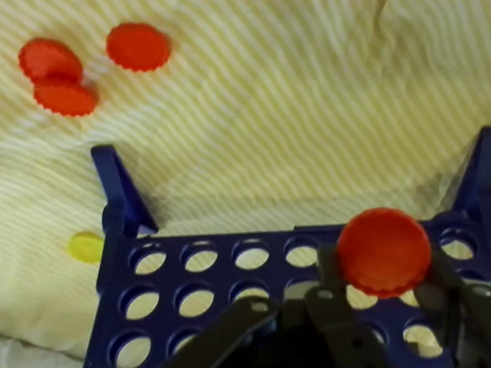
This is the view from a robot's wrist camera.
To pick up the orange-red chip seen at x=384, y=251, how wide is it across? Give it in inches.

1.2 inches

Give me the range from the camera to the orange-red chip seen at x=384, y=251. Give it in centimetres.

14.6 centimetres

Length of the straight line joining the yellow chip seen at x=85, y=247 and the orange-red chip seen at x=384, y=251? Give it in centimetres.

30.3 centimetres

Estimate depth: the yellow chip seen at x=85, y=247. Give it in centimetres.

36.9 centimetres

